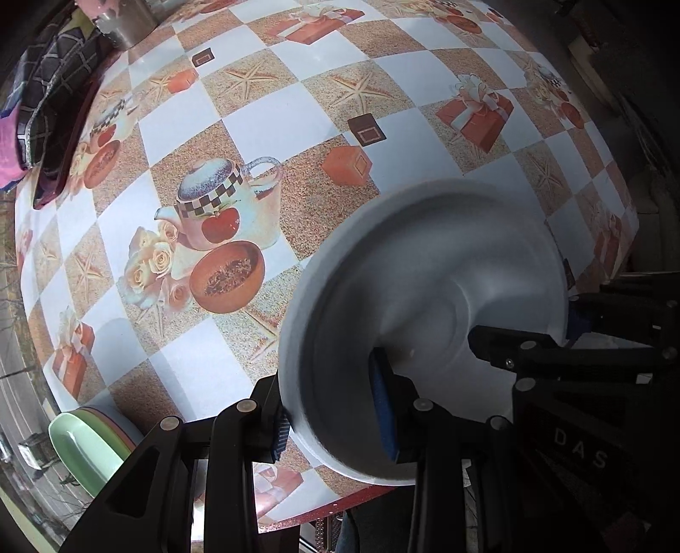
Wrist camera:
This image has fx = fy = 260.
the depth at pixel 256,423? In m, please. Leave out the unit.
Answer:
0.073
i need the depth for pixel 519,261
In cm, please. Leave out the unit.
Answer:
9.0
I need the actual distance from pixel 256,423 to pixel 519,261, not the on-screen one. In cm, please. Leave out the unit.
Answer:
11.8
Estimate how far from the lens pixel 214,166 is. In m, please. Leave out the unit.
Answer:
0.145
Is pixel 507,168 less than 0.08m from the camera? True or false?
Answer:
false
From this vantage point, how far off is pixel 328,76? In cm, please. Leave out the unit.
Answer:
14.7
